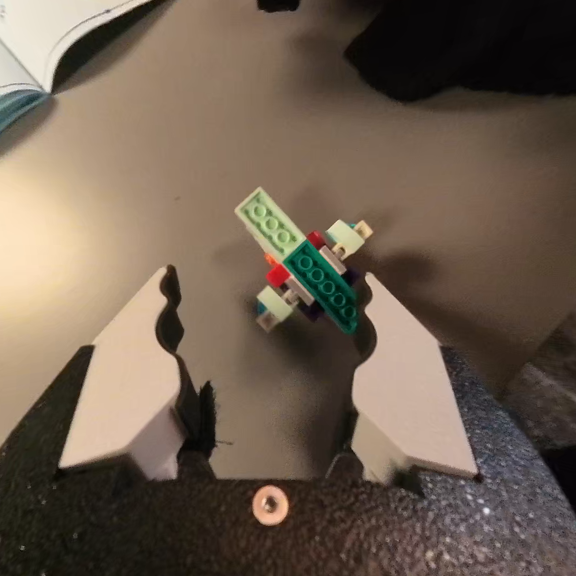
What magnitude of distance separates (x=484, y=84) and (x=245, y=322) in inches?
7.84

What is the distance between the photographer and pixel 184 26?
201 mm

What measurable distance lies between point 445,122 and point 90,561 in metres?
0.237

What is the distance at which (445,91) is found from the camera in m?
0.193

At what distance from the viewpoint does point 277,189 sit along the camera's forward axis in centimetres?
18.0

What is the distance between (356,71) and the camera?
195 millimetres

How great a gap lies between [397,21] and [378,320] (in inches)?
7.24

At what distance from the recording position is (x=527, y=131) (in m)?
0.188

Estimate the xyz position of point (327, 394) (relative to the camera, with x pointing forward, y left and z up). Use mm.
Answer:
(157, -20, -57)

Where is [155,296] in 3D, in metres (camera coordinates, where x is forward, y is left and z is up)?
(0.106, 0.050, -0.003)

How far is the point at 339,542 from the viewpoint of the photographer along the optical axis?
0.044 metres

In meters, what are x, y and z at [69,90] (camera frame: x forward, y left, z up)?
(0.191, 0.146, 0.129)

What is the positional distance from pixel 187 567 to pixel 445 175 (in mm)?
205

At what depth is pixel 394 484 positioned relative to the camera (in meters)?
0.065

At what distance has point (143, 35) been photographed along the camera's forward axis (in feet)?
0.654

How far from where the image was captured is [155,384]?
7.2 cm

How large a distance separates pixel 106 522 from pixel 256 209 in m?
0.121

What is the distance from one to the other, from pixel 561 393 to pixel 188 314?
362 millimetres
